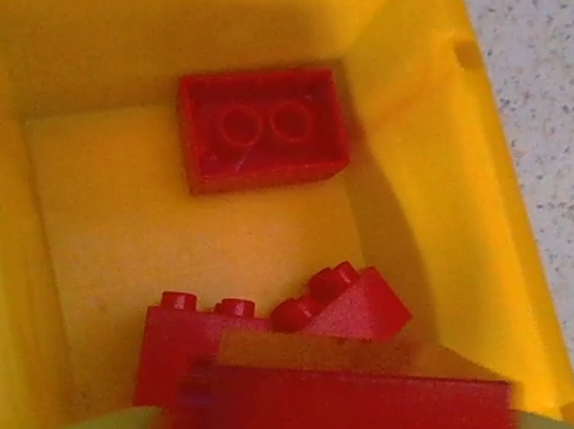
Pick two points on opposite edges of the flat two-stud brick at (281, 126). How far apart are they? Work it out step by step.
Physical span ≈ 5.0 cm
Opposite edges: (182, 137), (343, 120)
Span in the image = √((343 − 182)² + (137 − 120)²) = 162 px
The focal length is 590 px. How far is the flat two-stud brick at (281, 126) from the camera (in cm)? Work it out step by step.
Distance = focal length × physical span / span in the image = 590 × 5.0 / 162 = 18.2 cm
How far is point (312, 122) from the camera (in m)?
0.185
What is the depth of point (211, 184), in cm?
17.8
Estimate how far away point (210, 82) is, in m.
0.177
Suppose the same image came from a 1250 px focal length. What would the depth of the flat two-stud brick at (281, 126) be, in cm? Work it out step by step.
Distance = focal length × physical span / span in the image = 1250 × 5.0 / 162 = 38.6 cm
